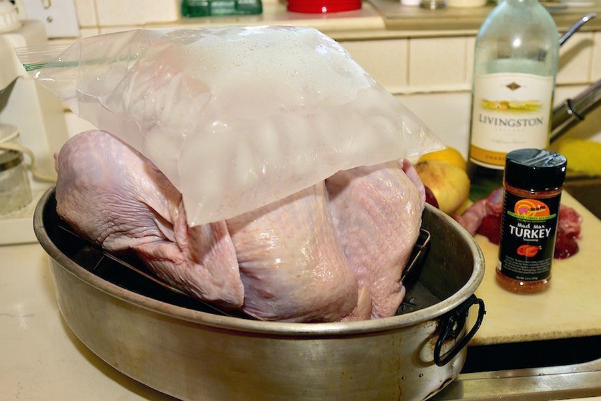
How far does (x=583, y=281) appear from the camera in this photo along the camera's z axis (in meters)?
0.86

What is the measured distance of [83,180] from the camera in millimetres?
647

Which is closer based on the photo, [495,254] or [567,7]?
[495,254]

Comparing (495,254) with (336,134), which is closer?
(336,134)

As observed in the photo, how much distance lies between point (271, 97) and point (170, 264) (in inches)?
7.6

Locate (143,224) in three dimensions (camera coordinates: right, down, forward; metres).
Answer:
(-0.16, 0.03, 0.66)

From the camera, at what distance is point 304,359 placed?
53 centimetres

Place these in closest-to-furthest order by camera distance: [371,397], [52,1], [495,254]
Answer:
1. [371,397]
2. [495,254]
3. [52,1]

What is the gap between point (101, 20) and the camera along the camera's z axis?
1.15m

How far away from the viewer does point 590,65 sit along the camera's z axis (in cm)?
122

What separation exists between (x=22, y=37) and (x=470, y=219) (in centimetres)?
76

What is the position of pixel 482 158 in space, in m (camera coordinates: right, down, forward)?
(0.32, -0.07, 1.12)

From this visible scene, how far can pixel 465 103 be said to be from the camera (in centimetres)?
123

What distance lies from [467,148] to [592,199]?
10.0 inches

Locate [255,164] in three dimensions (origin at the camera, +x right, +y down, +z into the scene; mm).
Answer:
(-39, -31, 550)

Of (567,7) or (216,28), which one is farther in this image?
(567,7)

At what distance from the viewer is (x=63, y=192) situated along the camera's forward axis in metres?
0.68

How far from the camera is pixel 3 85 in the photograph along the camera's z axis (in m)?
0.96

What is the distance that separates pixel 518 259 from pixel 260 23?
0.61m

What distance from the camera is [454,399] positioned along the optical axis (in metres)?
0.66

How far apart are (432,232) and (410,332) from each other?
228 mm

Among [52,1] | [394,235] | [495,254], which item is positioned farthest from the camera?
[52,1]

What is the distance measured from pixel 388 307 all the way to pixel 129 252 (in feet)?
0.95
